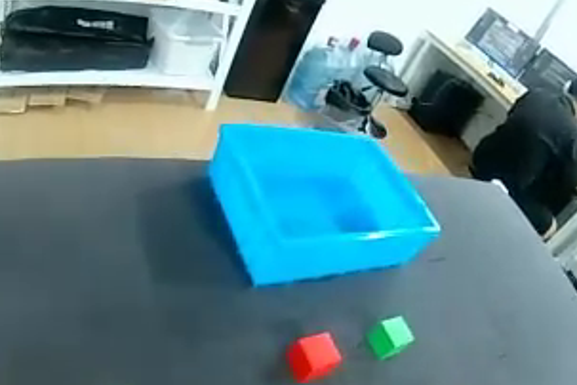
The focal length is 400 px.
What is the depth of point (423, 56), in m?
2.515
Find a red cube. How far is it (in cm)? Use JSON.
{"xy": [315, 353], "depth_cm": 32.0}
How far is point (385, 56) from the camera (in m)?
2.296
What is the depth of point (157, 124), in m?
1.662
